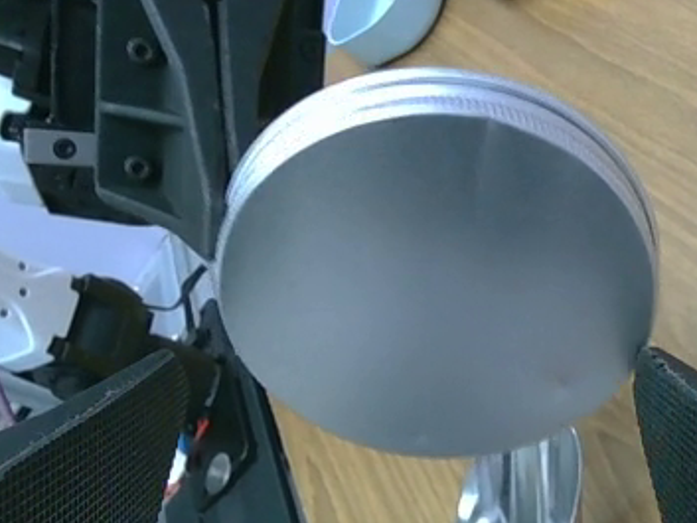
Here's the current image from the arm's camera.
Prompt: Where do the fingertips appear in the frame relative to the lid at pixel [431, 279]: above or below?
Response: Below.

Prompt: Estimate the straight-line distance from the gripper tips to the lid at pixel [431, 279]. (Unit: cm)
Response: 2.1cm.

